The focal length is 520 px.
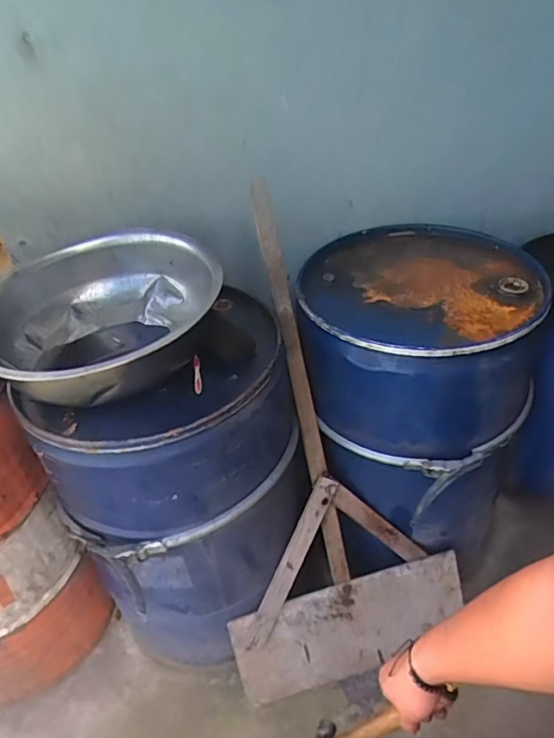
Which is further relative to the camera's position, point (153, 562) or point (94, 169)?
point (94, 169)

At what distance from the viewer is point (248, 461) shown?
3.355 ft

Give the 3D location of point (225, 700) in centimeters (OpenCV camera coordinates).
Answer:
(-13.1, 84.5, 133.1)

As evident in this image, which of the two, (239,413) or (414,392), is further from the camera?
(414,392)

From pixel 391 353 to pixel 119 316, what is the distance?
2.042 feet

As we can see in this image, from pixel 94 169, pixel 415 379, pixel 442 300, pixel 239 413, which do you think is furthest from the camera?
pixel 94 169

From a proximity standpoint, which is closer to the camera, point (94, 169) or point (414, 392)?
point (414, 392)

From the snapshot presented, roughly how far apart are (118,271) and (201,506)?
0.584 metres

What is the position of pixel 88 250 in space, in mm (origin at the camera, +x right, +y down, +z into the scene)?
(-421, -265, 1163)

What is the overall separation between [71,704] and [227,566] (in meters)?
0.663

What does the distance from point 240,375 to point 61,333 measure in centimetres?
45.5

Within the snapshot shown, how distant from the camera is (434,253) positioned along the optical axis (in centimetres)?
122.8

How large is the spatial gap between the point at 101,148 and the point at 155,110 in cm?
18.1

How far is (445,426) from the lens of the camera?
1.091 m

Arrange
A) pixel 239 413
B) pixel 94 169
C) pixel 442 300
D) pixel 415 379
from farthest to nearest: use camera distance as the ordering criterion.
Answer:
pixel 94 169
pixel 442 300
pixel 415 379
pixel 239 413

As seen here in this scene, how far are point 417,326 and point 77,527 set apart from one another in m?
0.819

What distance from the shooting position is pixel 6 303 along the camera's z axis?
114.6cm

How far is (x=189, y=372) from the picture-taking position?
3.415 ft

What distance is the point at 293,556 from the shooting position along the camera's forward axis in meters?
1.257

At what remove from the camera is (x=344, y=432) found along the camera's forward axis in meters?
1.184

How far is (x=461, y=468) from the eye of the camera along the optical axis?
1.118 metres

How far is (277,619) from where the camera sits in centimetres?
128.3

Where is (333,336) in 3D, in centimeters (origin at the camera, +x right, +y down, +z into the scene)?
(11.5, -6.6, 105.9)
